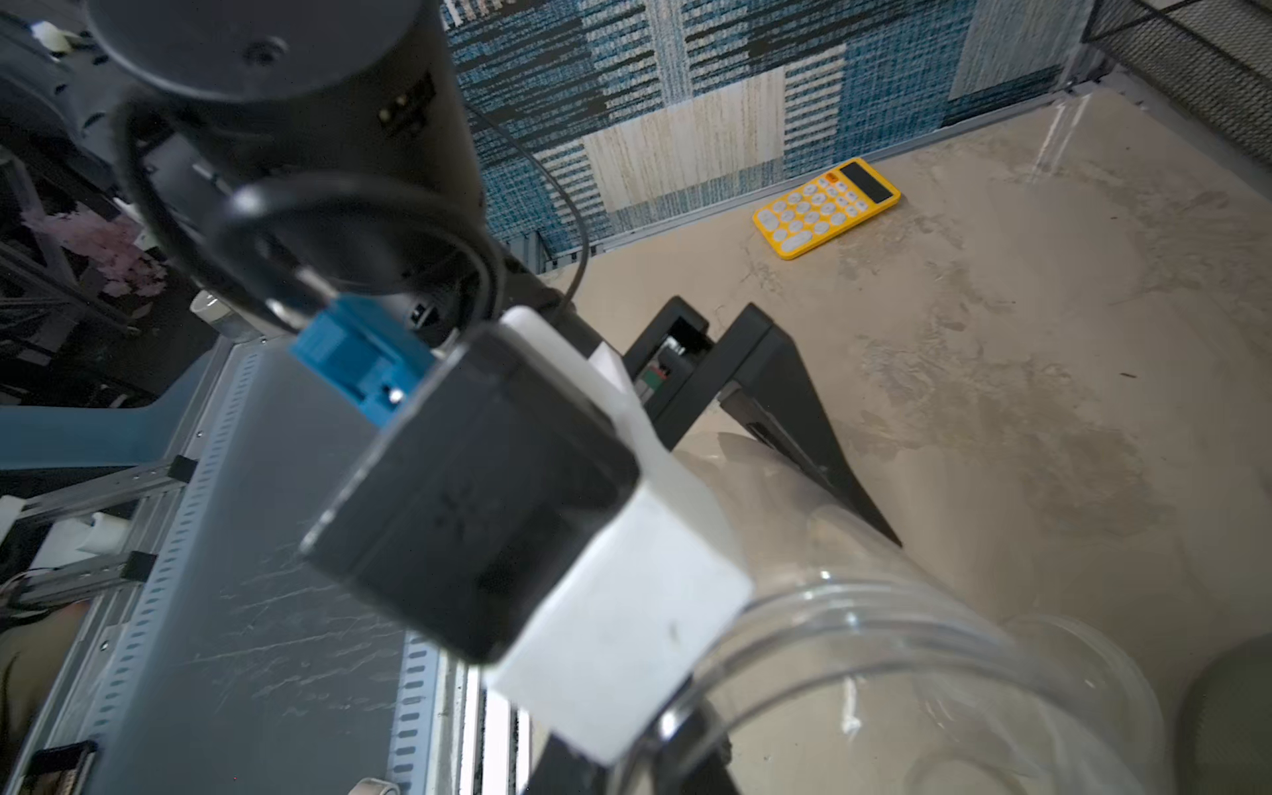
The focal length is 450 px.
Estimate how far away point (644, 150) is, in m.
0.589
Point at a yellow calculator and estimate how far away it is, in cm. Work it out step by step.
Location: (850, 194)
Edge pixels: (766, 238), (882, 177)
Apparent size = sqrt((882 - 766)^2 + (238 - 177)^2) = 131 px
Physical size ≈ 14.2 cm
Distance from the camera = focal length * physical size / apparent size = 450 * 14.2 / 131 = 48.8 cm
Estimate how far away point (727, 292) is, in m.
0.512
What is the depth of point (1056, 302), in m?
0.400
